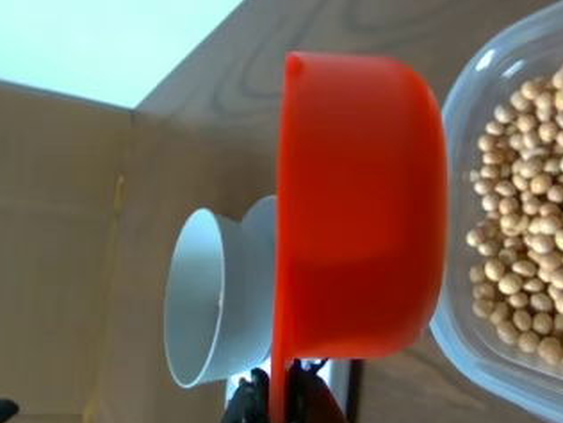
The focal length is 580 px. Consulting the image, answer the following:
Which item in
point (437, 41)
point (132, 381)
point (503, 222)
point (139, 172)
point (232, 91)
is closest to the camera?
point (503, 222)

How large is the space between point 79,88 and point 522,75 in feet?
3.308

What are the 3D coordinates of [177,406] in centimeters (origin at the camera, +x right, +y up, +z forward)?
(-11.8, -21.9, 64.6)

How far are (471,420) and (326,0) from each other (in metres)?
0.333

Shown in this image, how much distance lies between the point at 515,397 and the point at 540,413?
0.055ft

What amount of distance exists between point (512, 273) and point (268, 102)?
0.380 m

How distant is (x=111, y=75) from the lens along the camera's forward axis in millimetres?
978

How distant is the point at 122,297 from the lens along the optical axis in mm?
1000

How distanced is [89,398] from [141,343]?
36.3 centimetres

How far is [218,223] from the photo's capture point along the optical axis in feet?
1.194

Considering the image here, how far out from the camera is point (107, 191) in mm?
1139

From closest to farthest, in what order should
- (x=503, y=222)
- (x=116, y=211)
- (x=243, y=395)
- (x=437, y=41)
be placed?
(x=243, y=395), (x=503, y=222), (x=437, y=41), (x=116, y=211)

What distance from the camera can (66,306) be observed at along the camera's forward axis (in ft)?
3.577

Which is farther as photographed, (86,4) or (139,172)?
(139,172)

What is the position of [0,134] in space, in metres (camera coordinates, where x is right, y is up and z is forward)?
(-0.521, 0.142, 1.056)

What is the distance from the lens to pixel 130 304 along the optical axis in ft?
3.019

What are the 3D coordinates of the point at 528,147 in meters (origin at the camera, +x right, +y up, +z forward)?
(0.081, 0.021, 0.191)

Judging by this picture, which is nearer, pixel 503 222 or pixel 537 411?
pixel 537 411

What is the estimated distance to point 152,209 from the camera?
35.03 inches

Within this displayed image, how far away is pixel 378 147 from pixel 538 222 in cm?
11.1

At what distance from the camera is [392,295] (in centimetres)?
9.6

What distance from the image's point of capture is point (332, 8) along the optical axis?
17.83 inches
